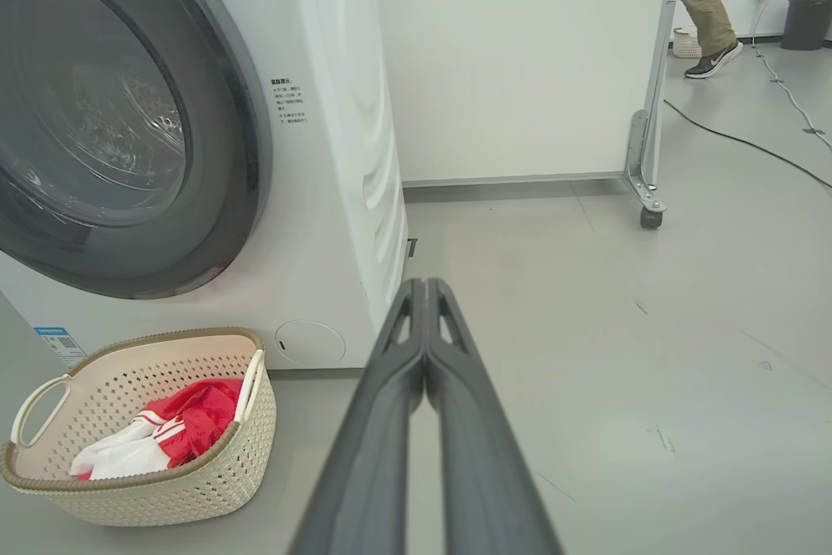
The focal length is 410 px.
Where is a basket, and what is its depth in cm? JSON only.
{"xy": [149, 491], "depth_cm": 46.1}
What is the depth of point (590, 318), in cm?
74.0
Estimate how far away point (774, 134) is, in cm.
125.5
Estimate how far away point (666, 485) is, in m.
0.49
